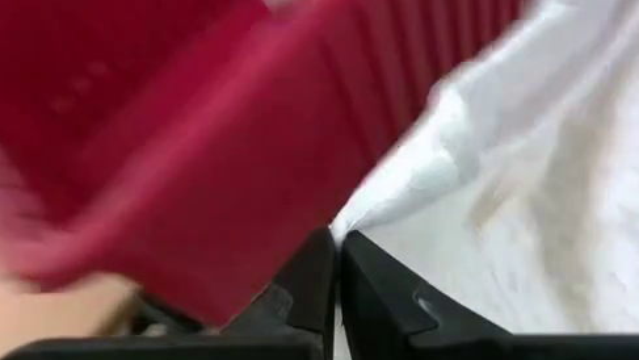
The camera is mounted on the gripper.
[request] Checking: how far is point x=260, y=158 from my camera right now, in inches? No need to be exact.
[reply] 8
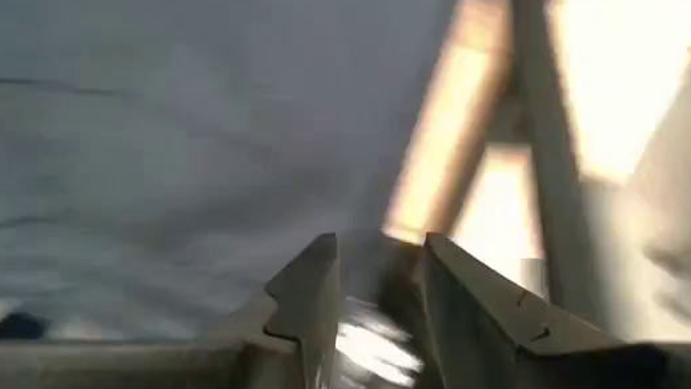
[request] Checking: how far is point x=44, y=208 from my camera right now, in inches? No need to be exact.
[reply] 10
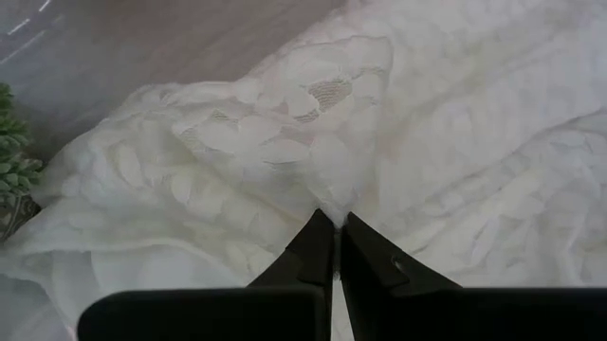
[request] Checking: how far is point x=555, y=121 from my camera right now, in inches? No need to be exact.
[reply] 8
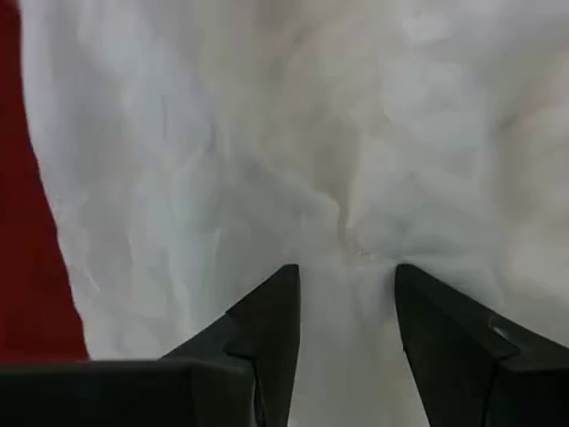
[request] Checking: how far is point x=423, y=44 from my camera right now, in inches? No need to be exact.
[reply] 4
